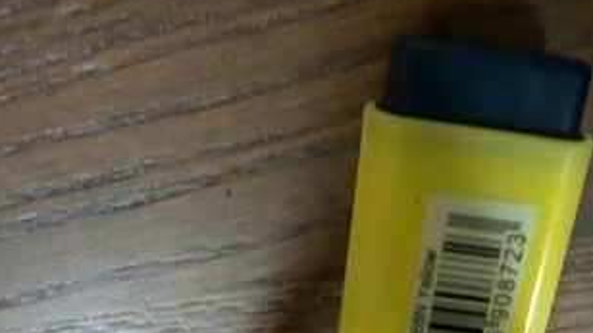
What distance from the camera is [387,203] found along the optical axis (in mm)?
70

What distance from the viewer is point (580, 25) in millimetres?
73

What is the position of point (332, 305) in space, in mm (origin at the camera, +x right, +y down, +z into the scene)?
(5, 20, 89)

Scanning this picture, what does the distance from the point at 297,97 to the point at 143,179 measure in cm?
2.5

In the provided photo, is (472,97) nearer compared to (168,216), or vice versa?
(472,97)

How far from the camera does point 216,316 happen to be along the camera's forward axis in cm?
9.3

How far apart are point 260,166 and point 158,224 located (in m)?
0.017

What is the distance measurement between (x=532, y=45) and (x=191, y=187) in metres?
0.048

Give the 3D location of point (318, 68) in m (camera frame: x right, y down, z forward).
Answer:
(0.003, -0.012, 0.081)

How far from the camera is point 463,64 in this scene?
6.7cm

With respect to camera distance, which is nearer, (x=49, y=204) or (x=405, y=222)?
(x=405, y=222)

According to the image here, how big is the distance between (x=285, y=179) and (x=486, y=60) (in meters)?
0.032

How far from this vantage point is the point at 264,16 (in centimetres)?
8.1

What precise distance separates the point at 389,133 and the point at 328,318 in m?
0.034

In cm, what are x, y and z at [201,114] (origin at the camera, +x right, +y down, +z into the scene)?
(-1.2, -0.7, 8.6)

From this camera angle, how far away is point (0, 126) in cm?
9.1

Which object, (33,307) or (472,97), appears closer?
(472,97)

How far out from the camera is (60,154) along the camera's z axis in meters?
0.091

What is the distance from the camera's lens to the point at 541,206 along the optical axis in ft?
0.218

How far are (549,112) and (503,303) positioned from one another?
0.89 inches

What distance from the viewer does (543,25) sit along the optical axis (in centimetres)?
7.4
